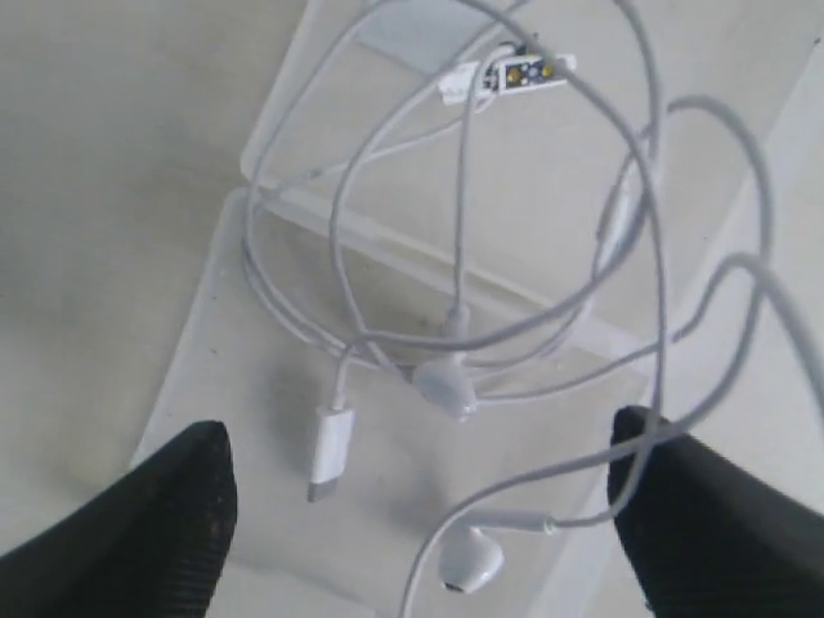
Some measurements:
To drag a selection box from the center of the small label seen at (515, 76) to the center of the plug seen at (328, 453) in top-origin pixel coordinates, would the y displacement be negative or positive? Positive.
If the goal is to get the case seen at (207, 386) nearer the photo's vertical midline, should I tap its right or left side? Left.
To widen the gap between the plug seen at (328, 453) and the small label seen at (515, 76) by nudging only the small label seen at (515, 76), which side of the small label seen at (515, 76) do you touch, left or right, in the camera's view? Left.
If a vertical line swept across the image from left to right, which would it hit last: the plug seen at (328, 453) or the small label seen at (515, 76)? The small label.
